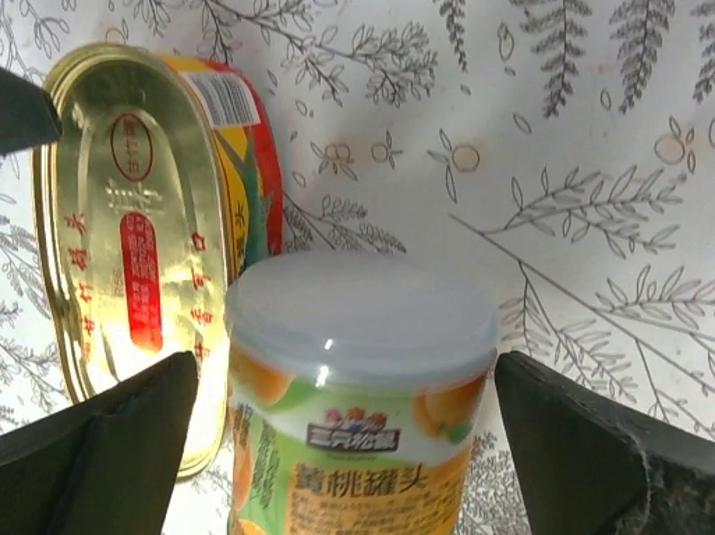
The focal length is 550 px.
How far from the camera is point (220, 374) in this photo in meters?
0.174

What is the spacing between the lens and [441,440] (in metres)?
0.128

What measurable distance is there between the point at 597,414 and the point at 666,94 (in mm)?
98

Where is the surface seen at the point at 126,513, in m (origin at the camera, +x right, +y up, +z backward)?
(-0.043, -0.046, -0.098)

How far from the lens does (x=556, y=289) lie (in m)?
0.171

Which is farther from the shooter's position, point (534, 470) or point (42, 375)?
point (42, 375)

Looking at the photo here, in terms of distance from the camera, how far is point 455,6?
15.9cm

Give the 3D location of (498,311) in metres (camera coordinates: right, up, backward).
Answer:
(0.046, -0.015, -0.180)

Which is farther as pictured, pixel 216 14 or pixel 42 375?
pixel 42 375

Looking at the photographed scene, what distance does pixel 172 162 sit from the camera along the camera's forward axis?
6.24 inches

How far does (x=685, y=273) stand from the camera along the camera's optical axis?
0.158m

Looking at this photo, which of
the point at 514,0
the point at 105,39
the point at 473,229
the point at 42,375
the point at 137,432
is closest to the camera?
the point at 137,432

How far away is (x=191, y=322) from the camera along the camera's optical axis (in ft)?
0.568

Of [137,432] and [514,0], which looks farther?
[514,0]

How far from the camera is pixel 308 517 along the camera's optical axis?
13.2 cm

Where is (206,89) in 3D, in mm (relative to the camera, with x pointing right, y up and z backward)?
(-43, 51, -157)

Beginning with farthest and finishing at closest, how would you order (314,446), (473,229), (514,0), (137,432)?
1. (473,229)
2. (514,0)
3. (314,446)
4. (137,432)

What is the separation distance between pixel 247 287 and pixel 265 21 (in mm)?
91

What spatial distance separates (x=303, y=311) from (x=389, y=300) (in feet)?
0.078

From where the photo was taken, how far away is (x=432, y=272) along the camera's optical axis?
0.183 meters

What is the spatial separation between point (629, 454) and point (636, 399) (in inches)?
4.26

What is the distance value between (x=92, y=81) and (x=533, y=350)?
0.520 ft

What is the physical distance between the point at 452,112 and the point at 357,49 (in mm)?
35
